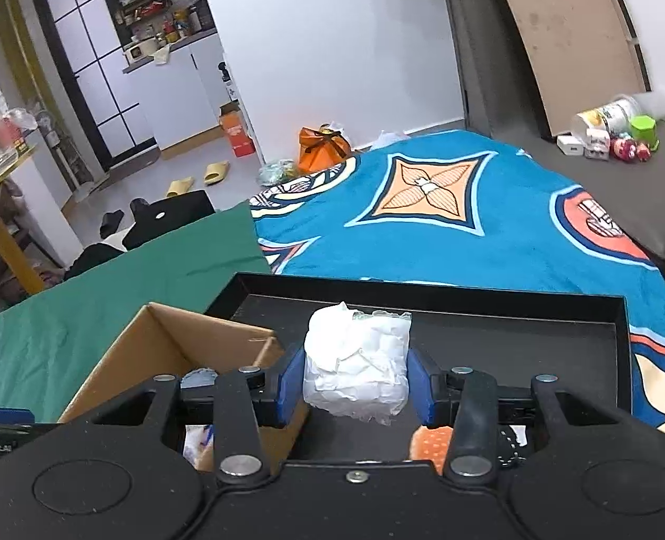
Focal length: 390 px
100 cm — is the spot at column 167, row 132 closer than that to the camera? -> no
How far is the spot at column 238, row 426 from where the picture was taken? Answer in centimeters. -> About 7.1 cm.
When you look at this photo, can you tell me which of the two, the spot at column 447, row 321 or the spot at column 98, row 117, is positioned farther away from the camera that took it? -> My answer is the spot at column 98, row 117.
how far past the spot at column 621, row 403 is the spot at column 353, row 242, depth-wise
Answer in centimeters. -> 26.2 cm more distance.
